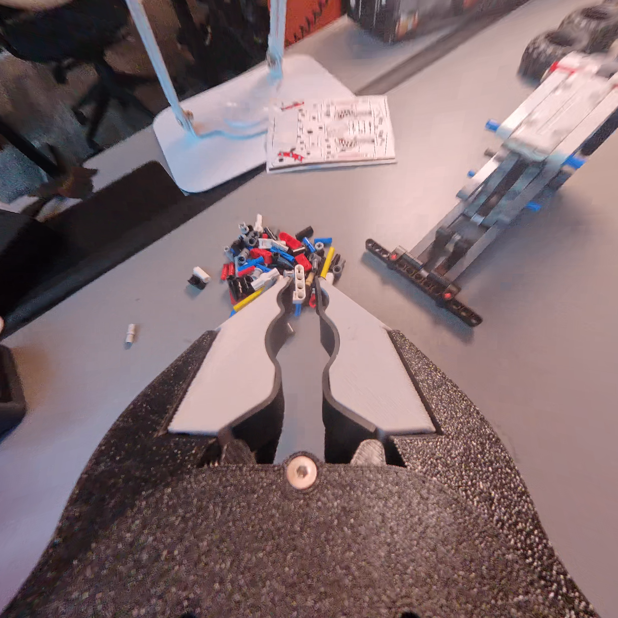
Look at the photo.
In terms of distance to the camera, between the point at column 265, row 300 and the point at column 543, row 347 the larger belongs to the point at column 543, row 347.
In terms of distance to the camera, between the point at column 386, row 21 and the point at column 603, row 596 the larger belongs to the point at column 386, row 21.
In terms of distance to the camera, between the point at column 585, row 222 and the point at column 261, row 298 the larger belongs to the point at column 585, row 222.
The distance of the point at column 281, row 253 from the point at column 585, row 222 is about 25 cm.
